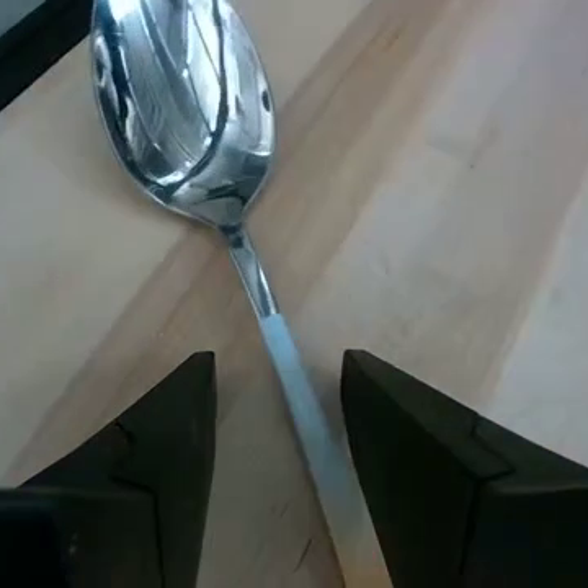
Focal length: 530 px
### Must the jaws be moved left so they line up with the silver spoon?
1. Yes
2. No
1. Yes

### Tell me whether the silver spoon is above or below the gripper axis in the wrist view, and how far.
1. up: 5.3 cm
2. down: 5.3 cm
1. up: 5.3 cm

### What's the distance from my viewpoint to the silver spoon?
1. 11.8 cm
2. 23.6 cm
1. 11.8 cm

